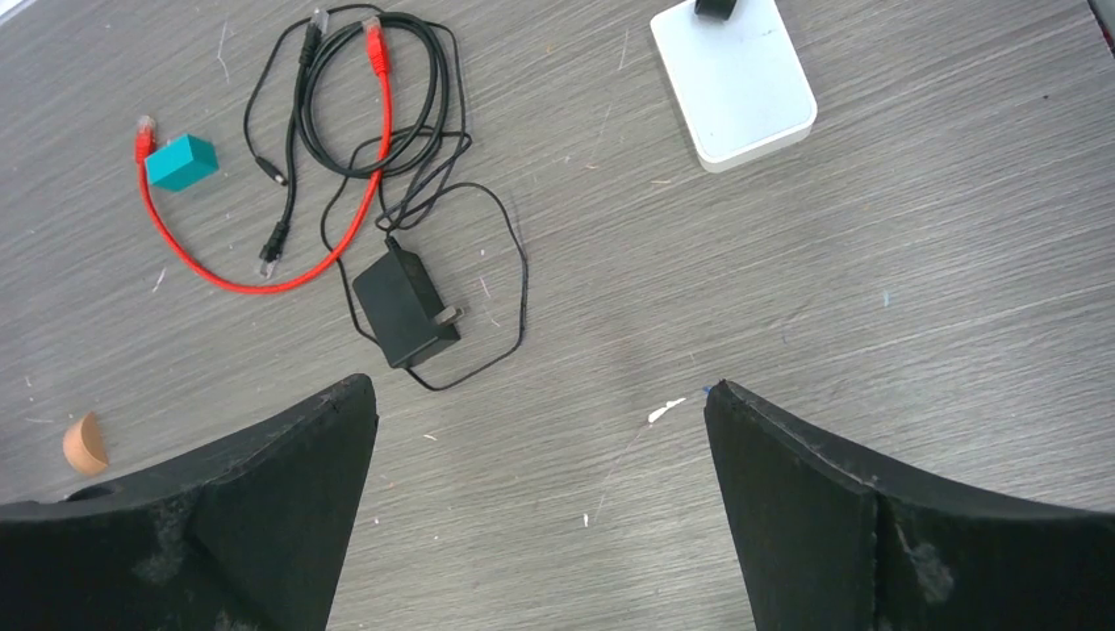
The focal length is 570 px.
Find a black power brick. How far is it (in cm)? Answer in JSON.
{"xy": [406, 309], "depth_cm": 38.3}
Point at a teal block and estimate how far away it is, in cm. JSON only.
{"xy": [183, 161], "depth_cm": 46.0}
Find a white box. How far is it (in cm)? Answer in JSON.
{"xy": [731, 82], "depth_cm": 33.6}
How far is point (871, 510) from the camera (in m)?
0.074
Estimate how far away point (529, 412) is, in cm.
38.6
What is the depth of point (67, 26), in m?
0.545
